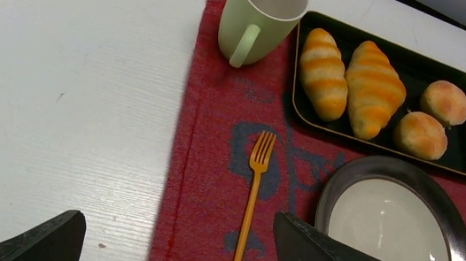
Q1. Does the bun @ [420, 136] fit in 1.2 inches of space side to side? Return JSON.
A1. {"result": false}

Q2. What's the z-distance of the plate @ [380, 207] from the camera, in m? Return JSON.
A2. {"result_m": 0.426}

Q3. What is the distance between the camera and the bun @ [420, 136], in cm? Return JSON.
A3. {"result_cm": 43.7}

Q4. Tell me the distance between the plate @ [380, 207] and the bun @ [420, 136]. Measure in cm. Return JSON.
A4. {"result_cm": 10.6}

